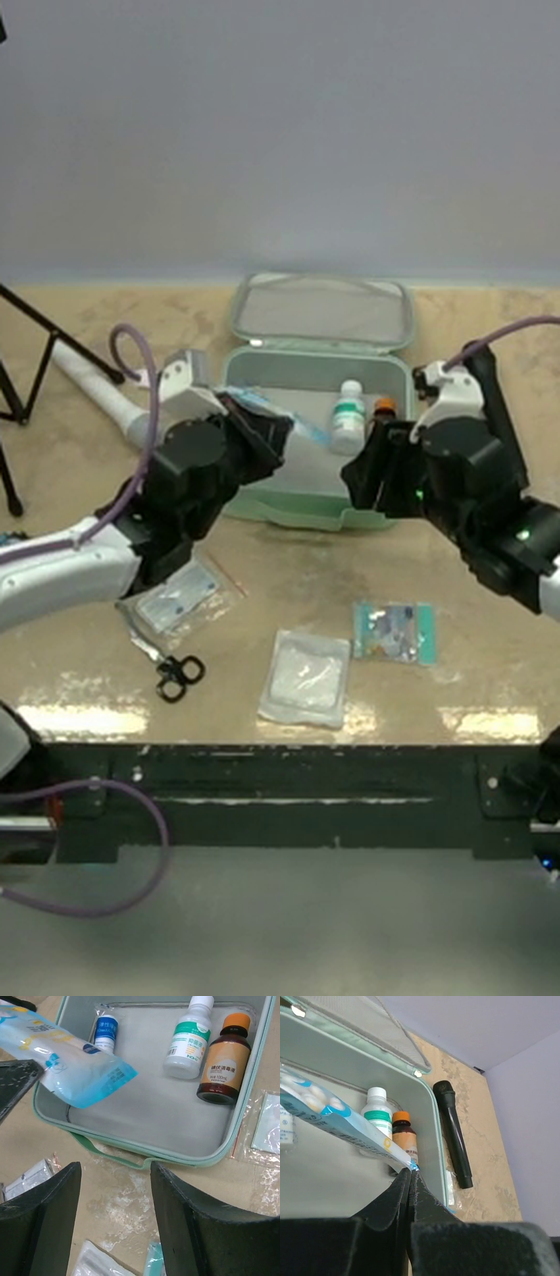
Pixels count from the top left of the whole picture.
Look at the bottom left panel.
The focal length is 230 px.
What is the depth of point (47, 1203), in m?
0.081
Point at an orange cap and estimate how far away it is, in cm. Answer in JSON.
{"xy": [237, 1020], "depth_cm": 25.6}
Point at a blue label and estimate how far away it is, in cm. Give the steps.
Position in the image: (106, 1031)
Edges: (96, 1027), (116, 1030)
Apparent size = √((116 - 96)² + (1030 - 1027)²) = 20 px
True size ≈ 3.0 cm
Distance = focal length × true size / apparent size = 230 × 3.0 / 20 = 34.5 cm
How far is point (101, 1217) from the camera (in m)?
0.331
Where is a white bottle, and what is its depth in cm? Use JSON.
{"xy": [190, 1037], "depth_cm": 26.6}
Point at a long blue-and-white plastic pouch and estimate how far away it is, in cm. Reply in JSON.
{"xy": [59, 1060], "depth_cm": 18.3}
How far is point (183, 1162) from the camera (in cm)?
21.7
